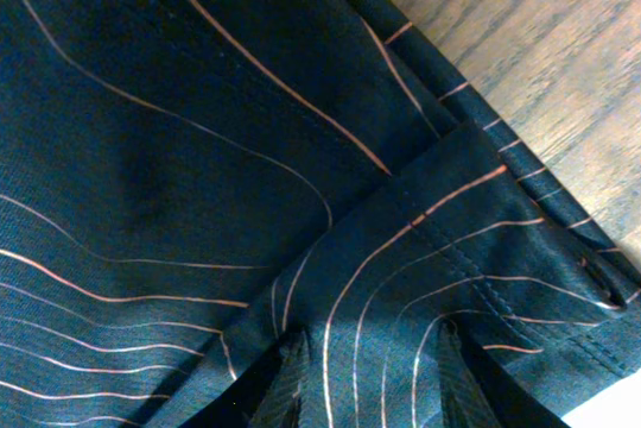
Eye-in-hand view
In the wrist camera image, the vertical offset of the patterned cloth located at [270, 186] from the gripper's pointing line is 4 cm up.
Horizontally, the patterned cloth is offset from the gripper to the left.
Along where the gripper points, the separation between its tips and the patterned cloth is 1 cm.
